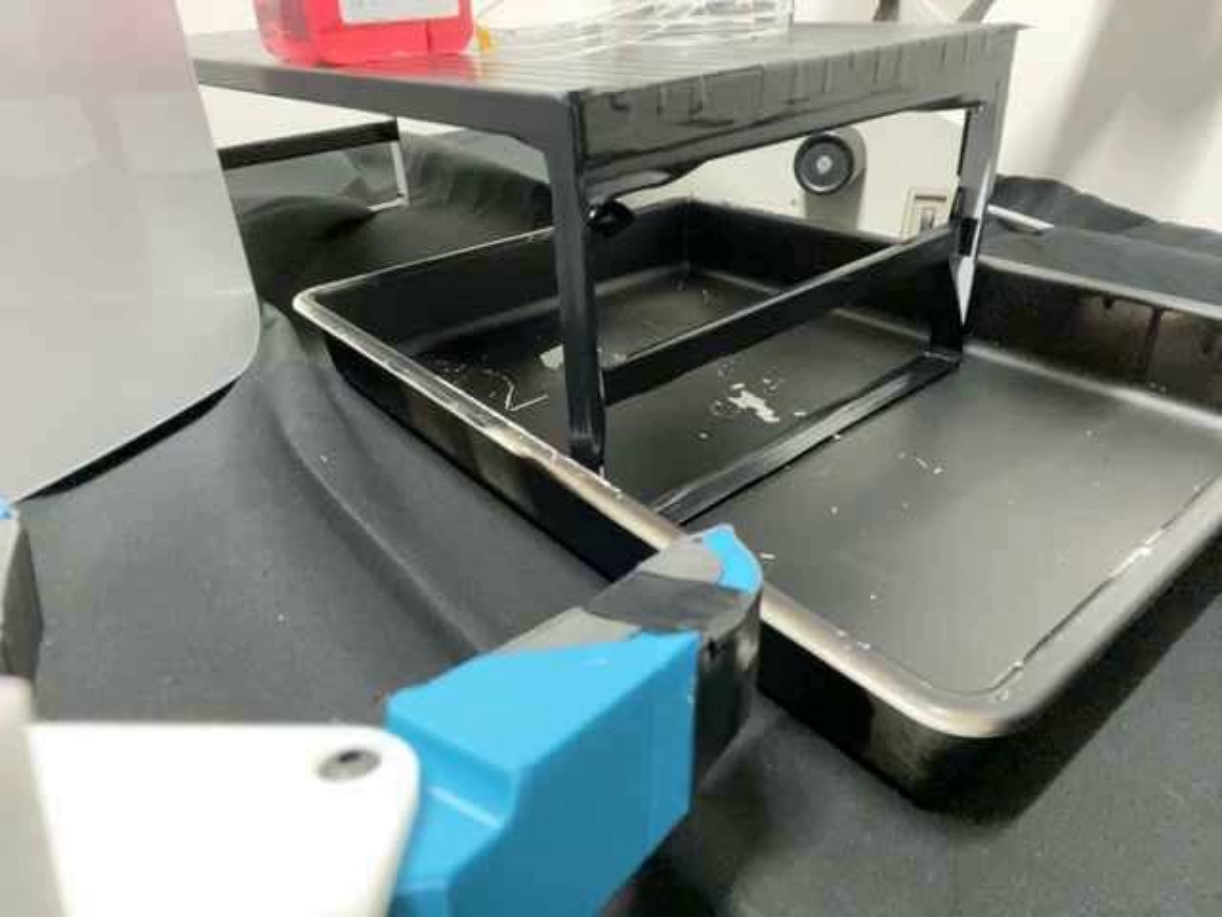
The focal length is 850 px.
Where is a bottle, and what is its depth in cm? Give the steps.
Position in the image: (325, 39)
Edge pixels: (260, 32), (470, 32)
Span in pixels = 470 - 260 = 210 px
True span ~ 9.0 cm
Distance from the camera = focal length * true span / span in pixels = 850 * 9.0 / 210 = 36.4 cm
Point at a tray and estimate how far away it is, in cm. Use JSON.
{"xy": [957, 553], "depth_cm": 30.3}
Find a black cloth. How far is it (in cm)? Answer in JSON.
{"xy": [277, 558], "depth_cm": 31.8}
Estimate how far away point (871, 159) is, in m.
0.562
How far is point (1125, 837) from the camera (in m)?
0.207
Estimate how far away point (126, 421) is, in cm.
38.7
